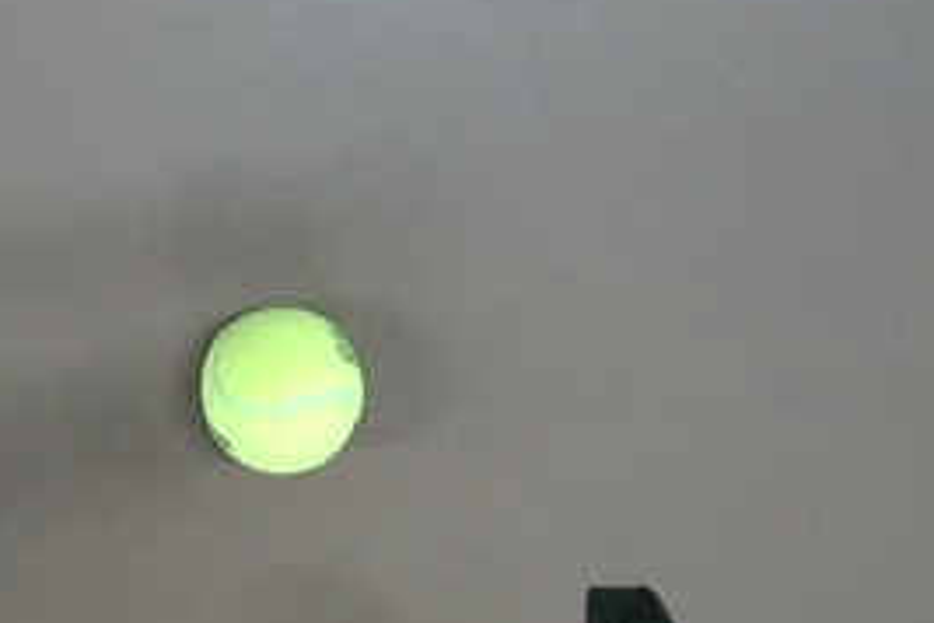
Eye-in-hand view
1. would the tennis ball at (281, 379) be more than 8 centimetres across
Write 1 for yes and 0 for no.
0
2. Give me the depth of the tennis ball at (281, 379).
about 53.7 centimetres
